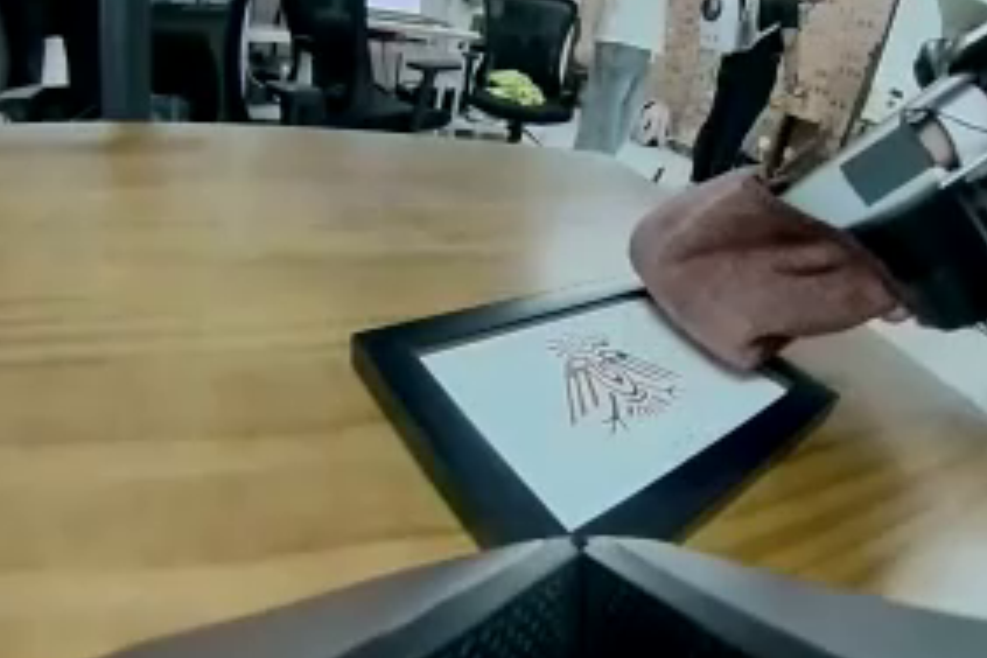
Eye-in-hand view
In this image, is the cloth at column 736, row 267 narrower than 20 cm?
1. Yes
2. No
1.
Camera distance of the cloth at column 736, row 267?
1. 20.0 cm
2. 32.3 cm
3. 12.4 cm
1.
